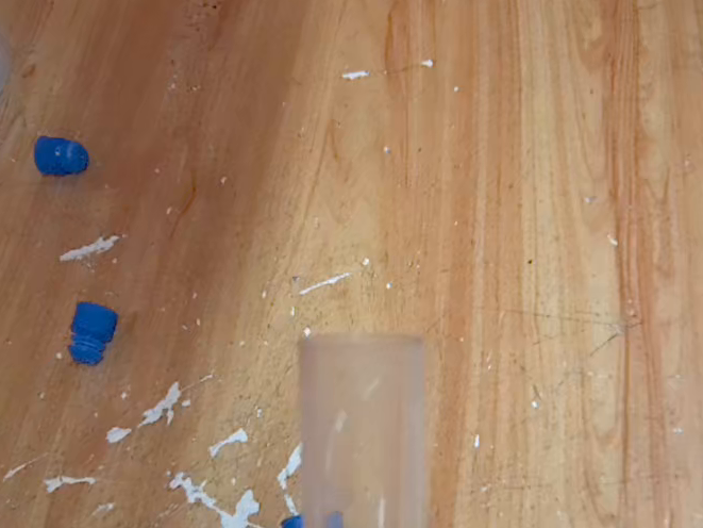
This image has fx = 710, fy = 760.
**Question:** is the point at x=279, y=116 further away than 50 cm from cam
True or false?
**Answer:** False.

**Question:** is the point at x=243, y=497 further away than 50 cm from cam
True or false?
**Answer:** False.

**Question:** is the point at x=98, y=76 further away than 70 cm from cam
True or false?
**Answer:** False.

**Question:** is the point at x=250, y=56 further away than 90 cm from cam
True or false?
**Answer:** False.

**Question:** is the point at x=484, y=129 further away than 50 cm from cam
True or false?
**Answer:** False.

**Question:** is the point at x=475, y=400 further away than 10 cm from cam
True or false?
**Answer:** True.

